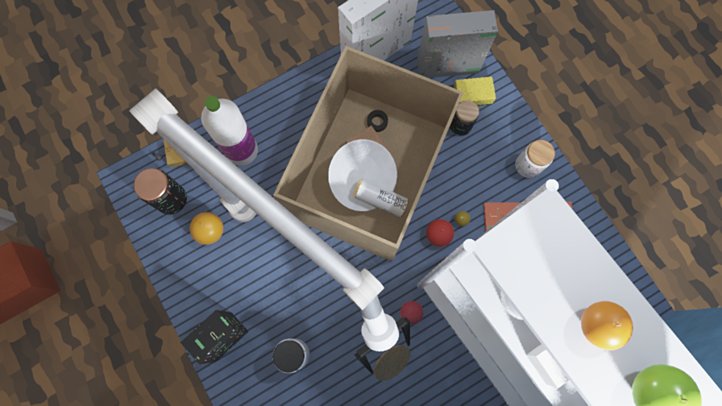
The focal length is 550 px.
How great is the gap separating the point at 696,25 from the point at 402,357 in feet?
6.902

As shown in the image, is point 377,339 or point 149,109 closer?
point 149,109

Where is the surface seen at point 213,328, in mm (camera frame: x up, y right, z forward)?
(-276, -326, 1221)

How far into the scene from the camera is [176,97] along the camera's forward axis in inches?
90.45

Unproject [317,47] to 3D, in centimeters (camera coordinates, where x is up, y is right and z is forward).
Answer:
(66.0, -18.3, 235.4)

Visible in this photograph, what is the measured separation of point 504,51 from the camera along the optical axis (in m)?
2.354

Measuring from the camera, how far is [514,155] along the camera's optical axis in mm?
1483

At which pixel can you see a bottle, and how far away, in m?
(229, 130), 1.245 m

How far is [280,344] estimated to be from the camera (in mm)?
1253

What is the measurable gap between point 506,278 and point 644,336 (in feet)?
0.653

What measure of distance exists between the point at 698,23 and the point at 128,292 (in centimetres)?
261.0

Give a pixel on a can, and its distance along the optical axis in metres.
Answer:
[380, 198], 1.359 metres

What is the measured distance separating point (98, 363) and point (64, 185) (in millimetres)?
715

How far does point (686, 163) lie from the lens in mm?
2242

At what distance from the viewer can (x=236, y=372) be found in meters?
1.349

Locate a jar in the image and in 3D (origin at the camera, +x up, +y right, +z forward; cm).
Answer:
(464, 118), at (21.4, 26.1, 139.4)

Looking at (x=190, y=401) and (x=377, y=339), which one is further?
(x=190, y=401)

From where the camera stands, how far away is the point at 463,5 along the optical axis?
94.72 inches

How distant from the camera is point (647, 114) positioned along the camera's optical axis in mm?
2291

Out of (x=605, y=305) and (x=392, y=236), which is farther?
(x=392, y=236)
